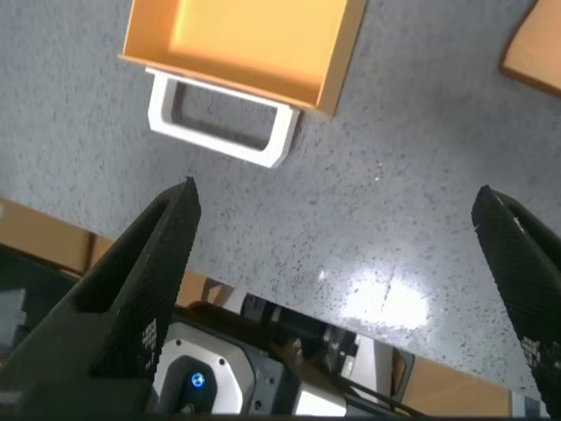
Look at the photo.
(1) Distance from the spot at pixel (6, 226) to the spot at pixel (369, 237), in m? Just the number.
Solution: 1.121
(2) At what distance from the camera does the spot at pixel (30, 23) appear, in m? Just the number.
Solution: 0.473
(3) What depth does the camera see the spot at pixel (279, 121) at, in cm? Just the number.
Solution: 33.4
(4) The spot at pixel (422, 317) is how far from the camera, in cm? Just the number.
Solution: 33.2
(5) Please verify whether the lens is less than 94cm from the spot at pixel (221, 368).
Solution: yes
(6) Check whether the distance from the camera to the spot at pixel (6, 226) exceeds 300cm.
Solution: no
